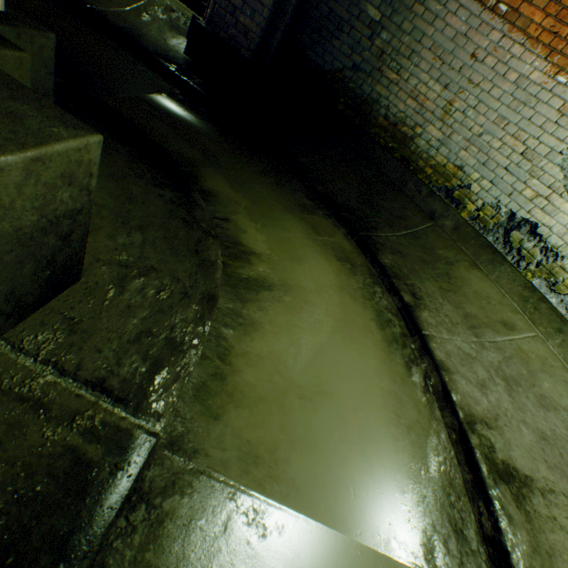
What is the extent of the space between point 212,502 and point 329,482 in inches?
20.1

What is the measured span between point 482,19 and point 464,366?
3.85 m

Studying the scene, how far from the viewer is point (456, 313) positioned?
277 centimetres

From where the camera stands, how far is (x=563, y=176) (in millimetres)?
2941

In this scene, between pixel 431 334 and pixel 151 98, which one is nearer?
pixel 431 334

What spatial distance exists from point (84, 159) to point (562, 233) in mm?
3980

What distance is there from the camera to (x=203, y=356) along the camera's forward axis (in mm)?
1262

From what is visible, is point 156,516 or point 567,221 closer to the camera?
point 156,516

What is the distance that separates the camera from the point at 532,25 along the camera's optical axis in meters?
2.99

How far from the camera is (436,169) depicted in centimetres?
382

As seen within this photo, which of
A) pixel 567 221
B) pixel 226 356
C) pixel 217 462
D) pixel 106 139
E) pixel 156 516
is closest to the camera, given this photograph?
pixel 156 516

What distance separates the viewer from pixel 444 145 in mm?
3717

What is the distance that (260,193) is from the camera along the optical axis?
8.66 feet

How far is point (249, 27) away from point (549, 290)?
450 cm

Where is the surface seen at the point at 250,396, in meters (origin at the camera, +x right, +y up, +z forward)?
(-0.15, -0.50, 1.26)

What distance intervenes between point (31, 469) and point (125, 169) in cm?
144

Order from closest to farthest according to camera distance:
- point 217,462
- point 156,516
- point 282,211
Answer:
point 156,516
point 217,462
point 282,211

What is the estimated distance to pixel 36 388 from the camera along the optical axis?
2.53ft

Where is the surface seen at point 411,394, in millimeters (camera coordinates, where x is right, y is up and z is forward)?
(841, -729, 1875)

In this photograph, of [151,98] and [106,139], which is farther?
[151,98]

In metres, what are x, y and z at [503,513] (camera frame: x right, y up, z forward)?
(1.11, -1.15, 1.43)

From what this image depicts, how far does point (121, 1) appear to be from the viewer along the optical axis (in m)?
3.58

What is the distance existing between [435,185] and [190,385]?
159 inches
